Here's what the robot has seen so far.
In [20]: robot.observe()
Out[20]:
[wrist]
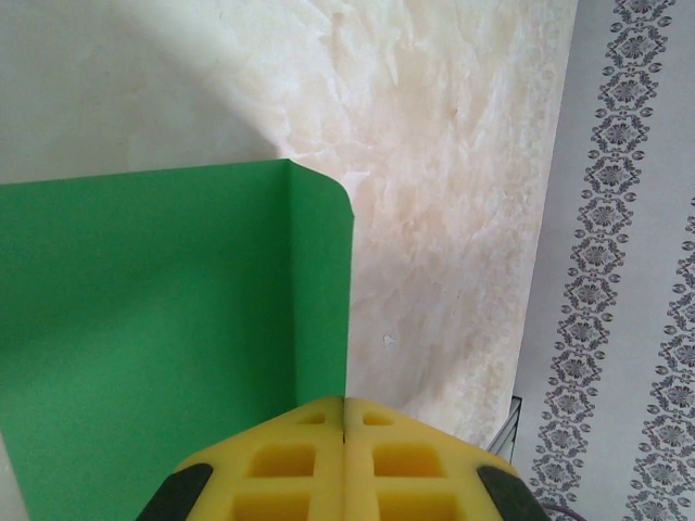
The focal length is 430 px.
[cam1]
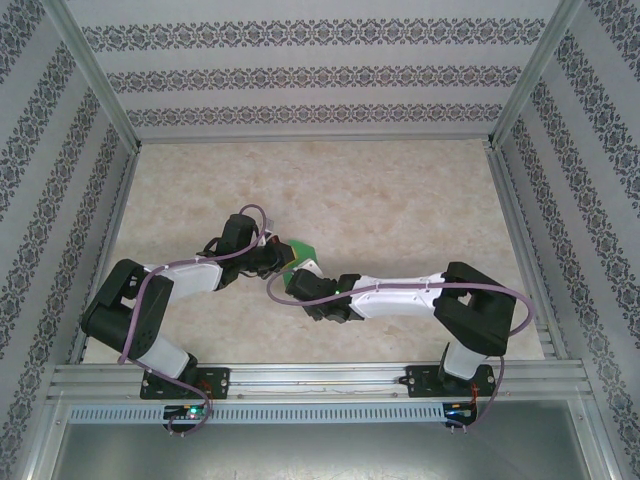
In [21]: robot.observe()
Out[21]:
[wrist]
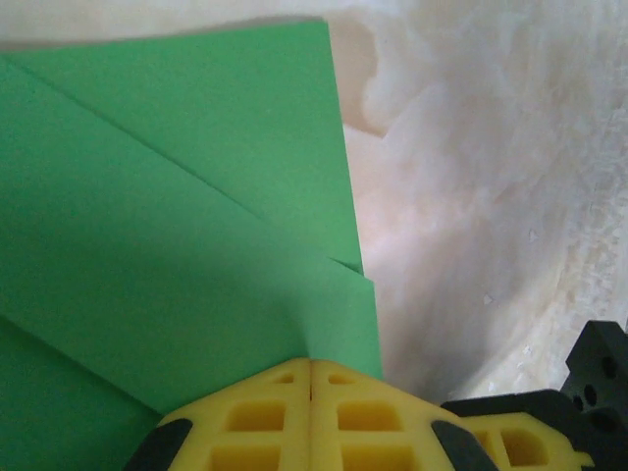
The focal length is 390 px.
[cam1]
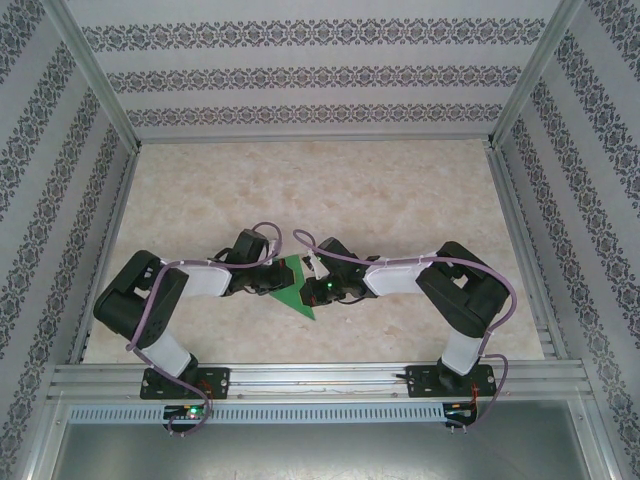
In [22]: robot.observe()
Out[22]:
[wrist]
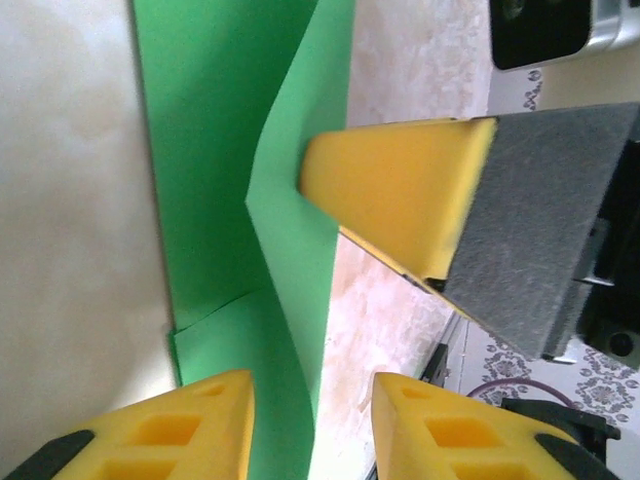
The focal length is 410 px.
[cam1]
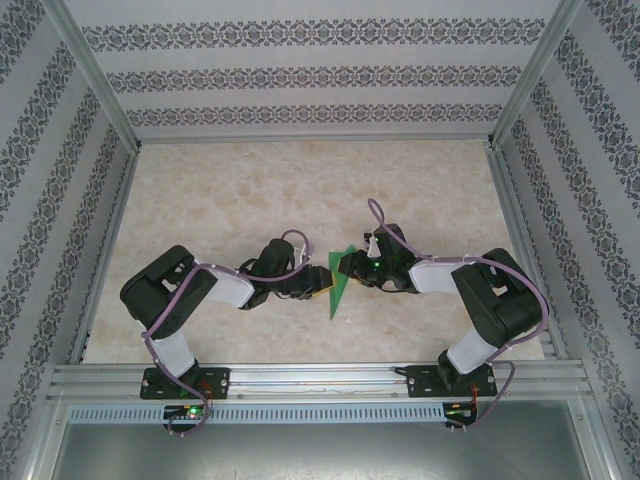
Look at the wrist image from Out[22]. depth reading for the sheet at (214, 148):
103 millimetres.
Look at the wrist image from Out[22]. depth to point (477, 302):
85 millimetres.
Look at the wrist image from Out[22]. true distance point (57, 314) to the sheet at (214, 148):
52 millimetres.
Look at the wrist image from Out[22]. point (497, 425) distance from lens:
68 millimetres.
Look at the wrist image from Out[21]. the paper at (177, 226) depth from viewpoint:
68 millimetres.
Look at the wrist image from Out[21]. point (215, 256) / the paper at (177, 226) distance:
10 millimetres.
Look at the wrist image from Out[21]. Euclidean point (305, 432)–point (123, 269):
40 millimetres.
